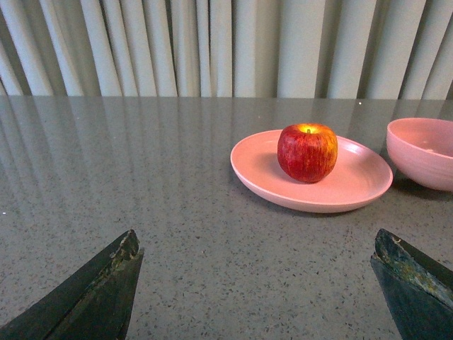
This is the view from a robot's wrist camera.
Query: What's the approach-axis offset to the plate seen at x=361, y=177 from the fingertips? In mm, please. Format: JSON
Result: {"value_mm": 226}
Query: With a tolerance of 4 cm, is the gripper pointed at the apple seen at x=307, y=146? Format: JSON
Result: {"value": false}
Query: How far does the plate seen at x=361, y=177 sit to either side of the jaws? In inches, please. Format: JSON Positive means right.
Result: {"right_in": 6.3}
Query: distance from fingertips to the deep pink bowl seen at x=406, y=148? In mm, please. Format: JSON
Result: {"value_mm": 283}
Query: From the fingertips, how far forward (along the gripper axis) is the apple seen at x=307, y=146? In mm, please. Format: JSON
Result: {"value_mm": 207}
